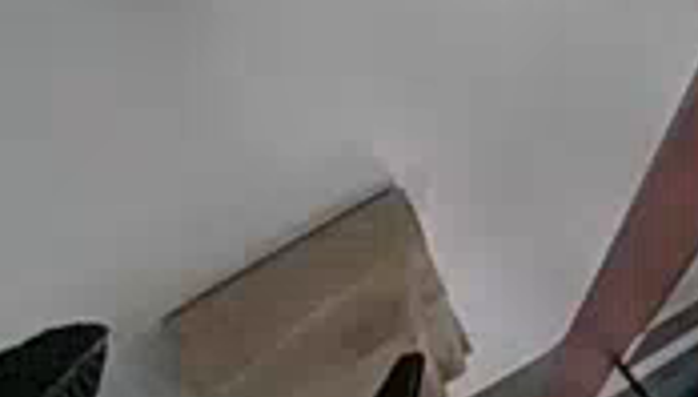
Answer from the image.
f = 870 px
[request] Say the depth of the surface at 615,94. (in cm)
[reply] 61.7
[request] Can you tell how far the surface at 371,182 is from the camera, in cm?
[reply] 55.1
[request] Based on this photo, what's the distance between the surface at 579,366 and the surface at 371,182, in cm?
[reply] 504.9
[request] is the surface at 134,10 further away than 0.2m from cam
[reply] Yes
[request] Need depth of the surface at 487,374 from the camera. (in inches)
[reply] 39.4
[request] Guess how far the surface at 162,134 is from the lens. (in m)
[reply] 0.421
